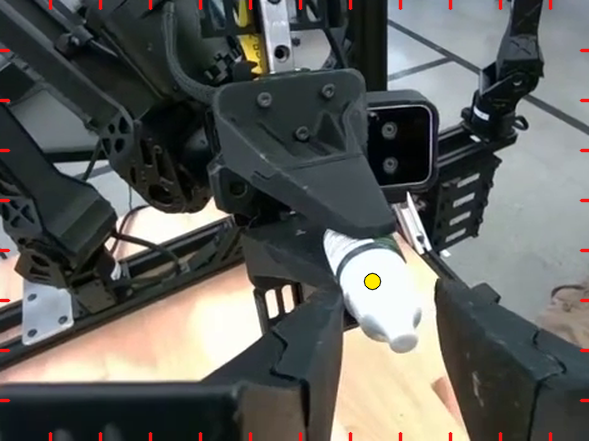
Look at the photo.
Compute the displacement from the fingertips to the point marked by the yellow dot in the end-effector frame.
0.5 cm to the left / 1.2 cm up / 1.7 cm back
